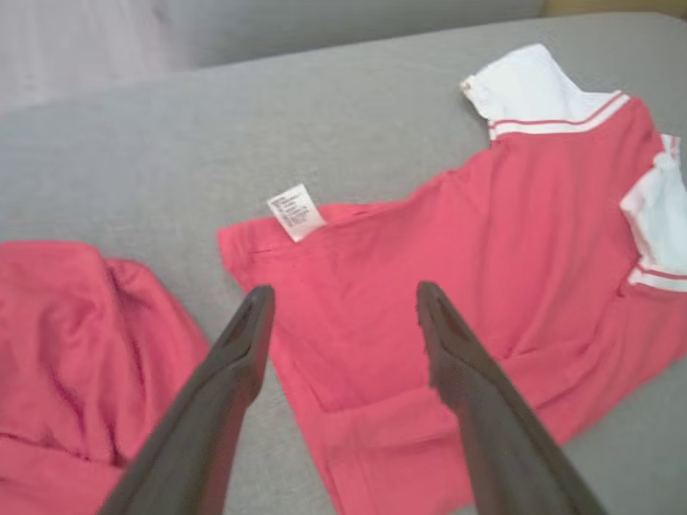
What's the actual width across the white care label at [291, 205]?
Answer: I'd put it at 25 mm.
Which sits further from the lens, the garment at [589, 273] or the white care label at [291, 205]?
Answer: The garment is further.
Tell me the distance between the white care label at [291, 205] and the garment at [589, 273].
Answer: 229 mm or so.
